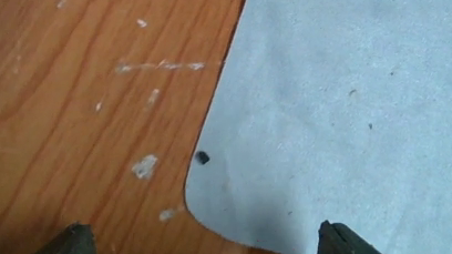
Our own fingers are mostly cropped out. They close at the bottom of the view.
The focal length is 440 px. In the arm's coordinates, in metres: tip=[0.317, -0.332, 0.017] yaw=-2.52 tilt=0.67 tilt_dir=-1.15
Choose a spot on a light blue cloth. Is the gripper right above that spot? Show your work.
Light blue cloth: at (384, 104)
Spot straight below the gripper: (201, 247)
Gap right in the image ≈ 0.049 m
Gap up in the image ≈ 0.035 m
Image right, in the arm's axes = (cos(yaw), sin(yaw)) = (cos(-2.52), sin(-2.52)) = (-0.813, -0.582)
Image up, in the arm's axes = (-sin(yaw), cos(yaw)) = (0.582, -0.813)
Move = gap right × image right + gap up × image up = 0.049 × (-0.813, -0.582) + 0.035 × (0.582, -0.813) = (-0.019, -0.057) m
Target = tip + move = (0.317, -0.332) + (-0.019, -0.057) = (0.298, -0.389) m
Distance to move = √((-0.019)² + (-0.057)²) = 0.060 m
Lined up (within 0.02 m)? 0.060 ≥ 0.02, so no
